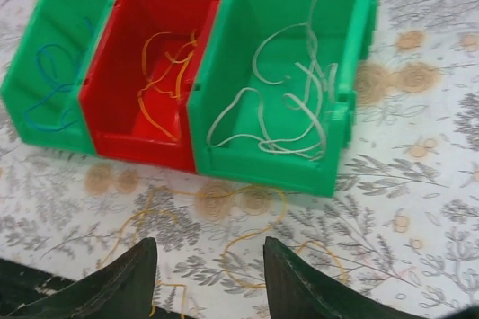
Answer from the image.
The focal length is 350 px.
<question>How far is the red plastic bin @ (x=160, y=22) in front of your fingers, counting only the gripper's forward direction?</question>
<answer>12.1 in</answer>
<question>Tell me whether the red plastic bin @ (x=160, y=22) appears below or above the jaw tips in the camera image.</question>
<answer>Above</answer>
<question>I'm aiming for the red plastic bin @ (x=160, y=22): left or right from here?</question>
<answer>Left</answer>
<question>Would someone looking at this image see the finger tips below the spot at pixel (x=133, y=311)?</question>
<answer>No</answer>
